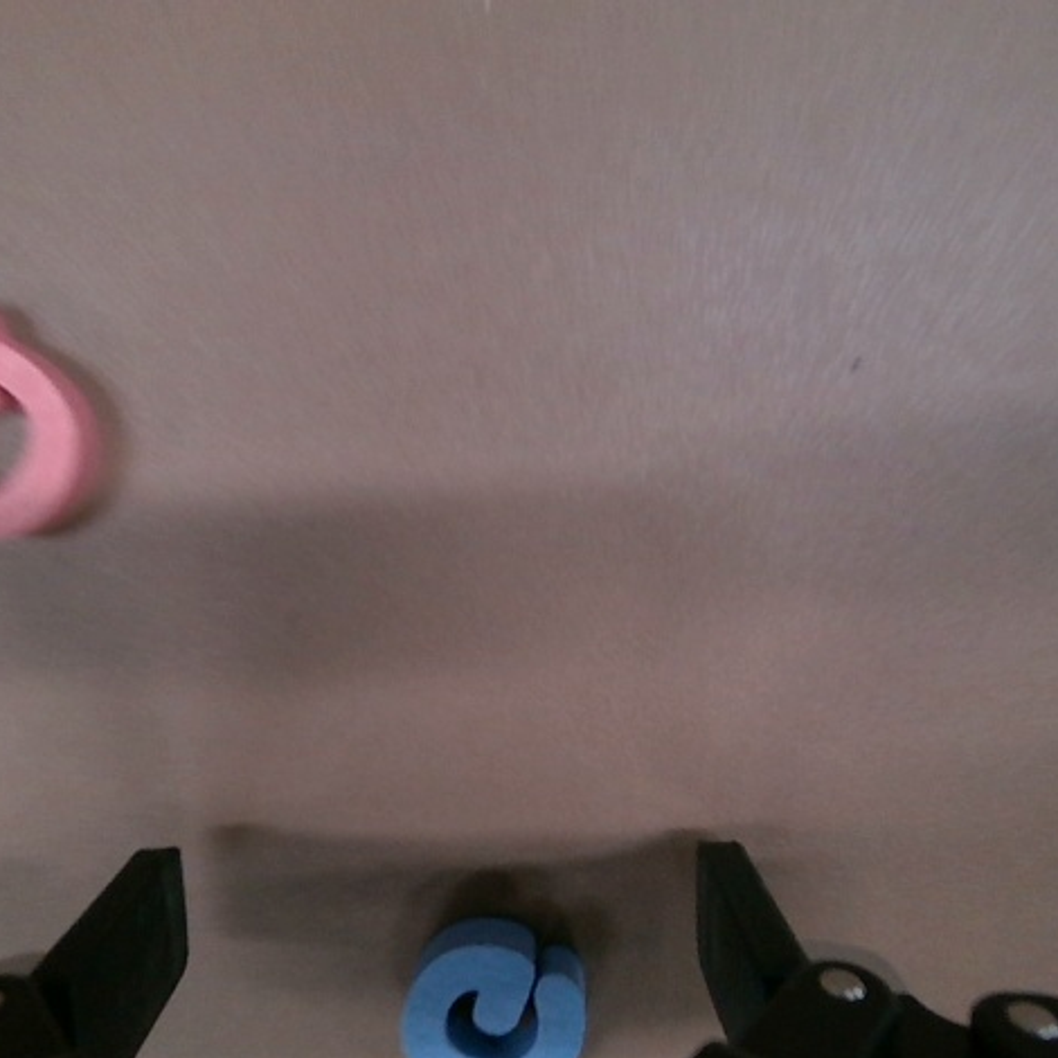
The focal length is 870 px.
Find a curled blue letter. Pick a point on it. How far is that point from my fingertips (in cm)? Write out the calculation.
Where the fingertips would meet: pixel (441, 861), depth ~ 16.4 cm
Curled blue letter: pixel (494, 1009), depth ~ 14.4 cm
Forward = object depth - fingertip depth = 14.4 - 16.4 = -2.0 cm
Right of the fingertips ~ 1.0 cm
Down from the fingertips ~ 1.8 cm
Distance = sqrt(forward**2 + right**2 + down**2) = sqrt((-2.0)**2 + 1.0**2 + 1.8**2) = 2.9 cm
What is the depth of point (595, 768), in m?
0.15
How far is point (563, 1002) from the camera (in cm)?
14.3
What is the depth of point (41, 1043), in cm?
9.5
